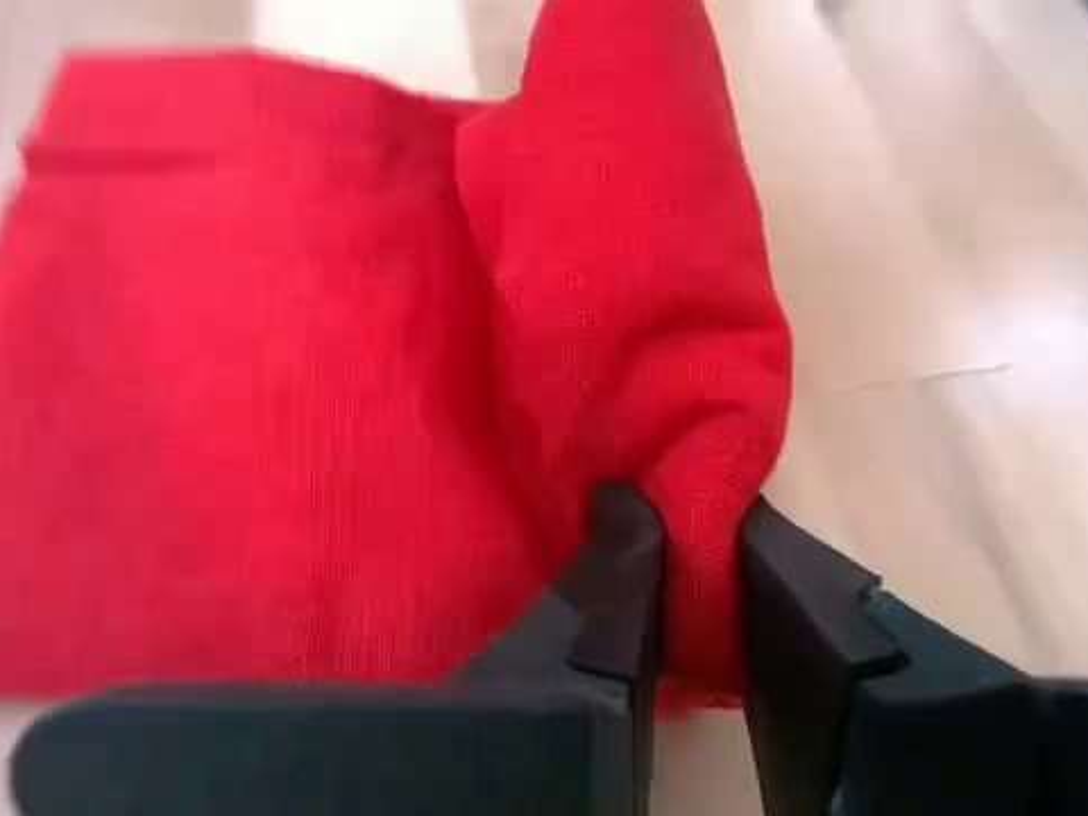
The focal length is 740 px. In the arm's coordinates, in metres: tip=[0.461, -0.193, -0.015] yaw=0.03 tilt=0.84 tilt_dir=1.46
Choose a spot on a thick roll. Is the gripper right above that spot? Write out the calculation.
Thick roll: pixel (649, 320)
Spot straight below the gripper: (688, 546)
Gap right in the picture ~ -0.010 m
Gap up in the picture ~ 0.022 m
Picture right, in the arm's axes = (cos(yaw), sin(yaw)) = (cos(0.03), sin(0.03)) = (1.000, 0.030)
Picture up, in the arm's axes = (-sin(yaw), cos(yaw)) = (-0.030, 1.000)
Move = gap right * picture right + gap up * picture up = -0.010 * (1.000, 0.030) + 0.022 * (-0.030, 1.000) = (-0.011, 0.022) m
New position = tip + move = (0.461, -0.193) + (-0.011, 0.022) = (0.450, -0.171) m
Length of the move = sqrt((-0.011)**2 + 0.022**2) = 0.025 m
Lined up (within 0.02 m)? 0.025 >= 0.02, so no
